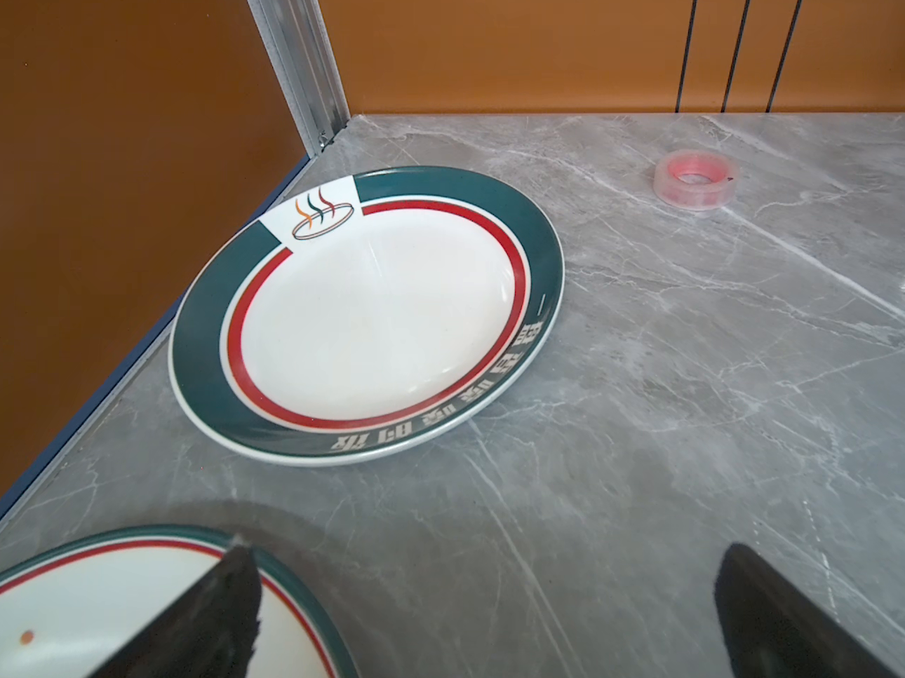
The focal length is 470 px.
If this photo were cut into a left photo and a right photo, which one, right or left, would the sunburst plate at (52, 634) mostly fit into?
left
A card covers exactly one half of the image, left or right. Which half must it be if the part of the sunburst plate at (52, 634) is hidden?
left
